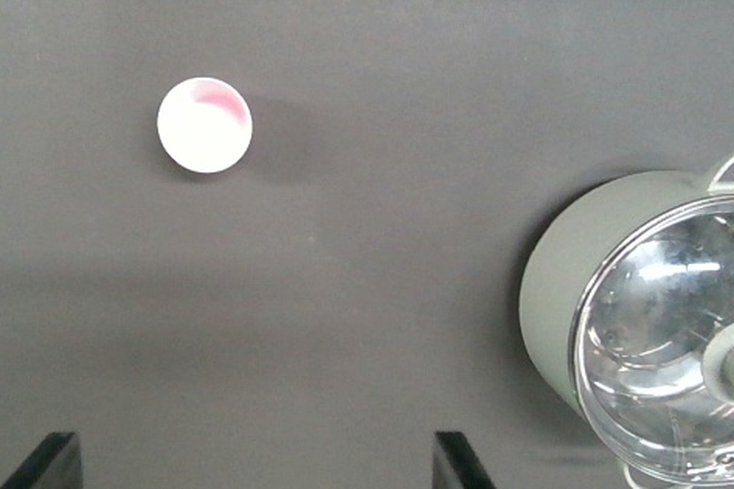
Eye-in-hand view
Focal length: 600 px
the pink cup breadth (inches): 3.4
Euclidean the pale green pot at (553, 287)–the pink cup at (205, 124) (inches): 13.5
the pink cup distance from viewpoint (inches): 22.0
